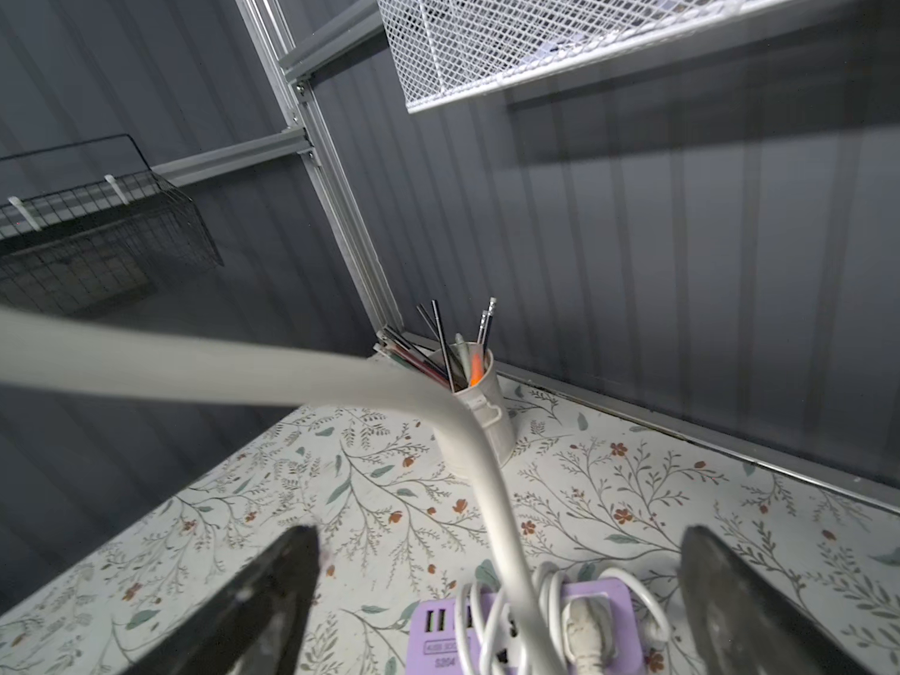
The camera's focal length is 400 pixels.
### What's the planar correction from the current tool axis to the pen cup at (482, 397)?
left 0.9 inches; down 6.2 inches

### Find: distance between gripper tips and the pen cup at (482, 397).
12.2 inches

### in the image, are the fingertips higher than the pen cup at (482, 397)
no

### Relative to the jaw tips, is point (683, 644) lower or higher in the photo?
lower

